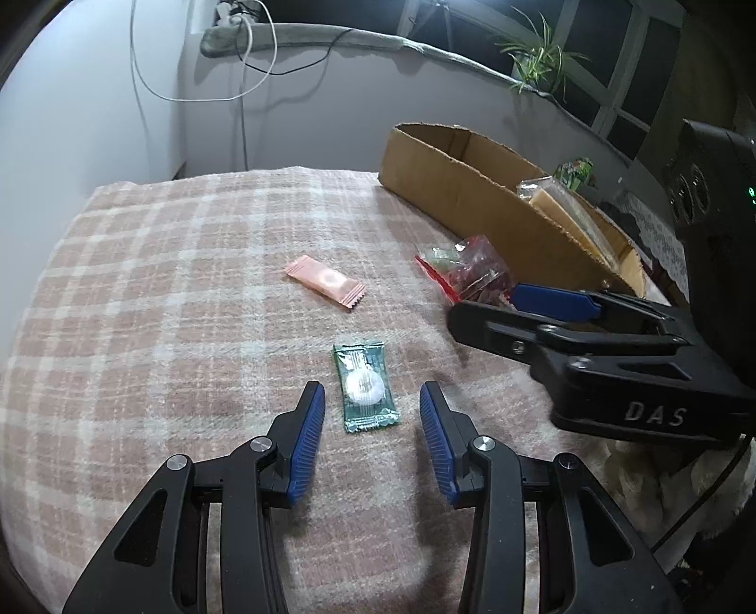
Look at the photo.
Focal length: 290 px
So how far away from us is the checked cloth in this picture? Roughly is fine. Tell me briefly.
Estimated at 0.14 metres.
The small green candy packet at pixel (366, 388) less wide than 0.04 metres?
Yes
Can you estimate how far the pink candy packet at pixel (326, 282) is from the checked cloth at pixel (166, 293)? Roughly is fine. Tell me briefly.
It comes to 0.10 metres.
